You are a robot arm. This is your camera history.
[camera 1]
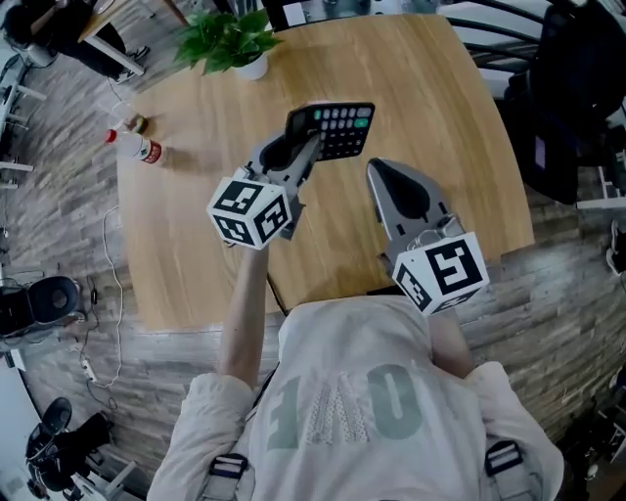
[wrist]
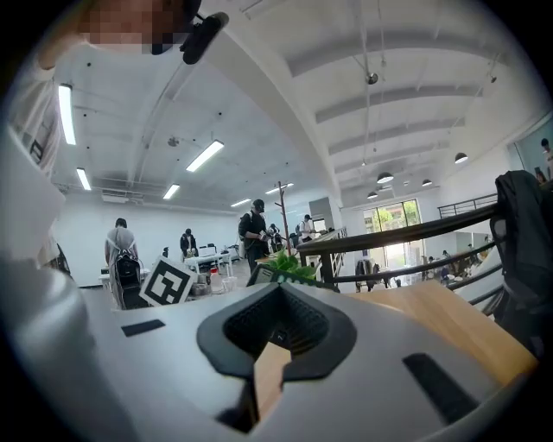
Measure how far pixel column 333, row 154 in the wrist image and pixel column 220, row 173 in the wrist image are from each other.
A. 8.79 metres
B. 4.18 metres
B
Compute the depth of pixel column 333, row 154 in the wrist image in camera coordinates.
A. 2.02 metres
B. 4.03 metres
B
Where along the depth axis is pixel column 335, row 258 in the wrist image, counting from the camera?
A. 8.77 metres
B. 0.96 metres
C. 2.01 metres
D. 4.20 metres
C
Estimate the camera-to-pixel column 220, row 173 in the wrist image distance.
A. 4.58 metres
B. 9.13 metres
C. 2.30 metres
A
